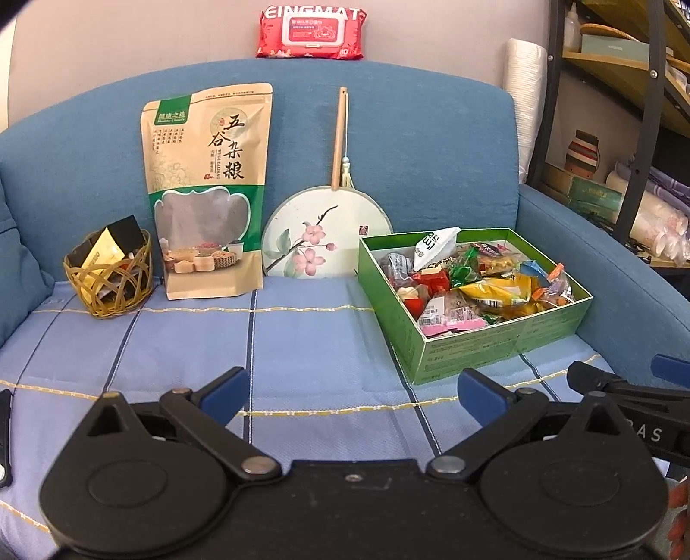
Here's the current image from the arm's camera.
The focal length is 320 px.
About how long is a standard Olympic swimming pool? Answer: 50 metres
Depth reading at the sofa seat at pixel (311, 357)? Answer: 13.5 in
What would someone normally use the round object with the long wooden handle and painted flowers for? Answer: Fanning yourself to cool down
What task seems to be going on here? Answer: The gripper seems to be getting ready to pick up or move items on the sofa, though it isn't holding anything yet.
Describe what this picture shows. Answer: A two-jawed black gripper faces a blue sofa holding a small woven basket, a standing paper pouch, a round flower-painted fan and a green box of wrapped items, with a red pack on top of the backrest.
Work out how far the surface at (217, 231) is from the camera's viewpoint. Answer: 15.0 in
